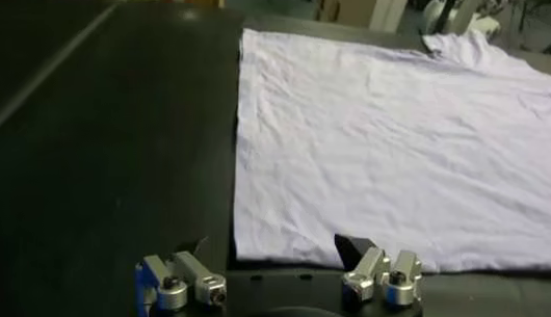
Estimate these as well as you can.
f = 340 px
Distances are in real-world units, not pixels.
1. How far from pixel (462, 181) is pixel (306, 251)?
198 millimetres
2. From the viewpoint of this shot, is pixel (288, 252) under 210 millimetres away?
No
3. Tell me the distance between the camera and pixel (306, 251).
266 millimetres
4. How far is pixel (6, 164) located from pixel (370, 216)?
319 millimetres
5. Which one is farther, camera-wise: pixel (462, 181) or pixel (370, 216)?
Pixel (462, 181)
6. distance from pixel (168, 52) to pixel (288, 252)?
345 millimetres
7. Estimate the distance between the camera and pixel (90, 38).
469 millimetres
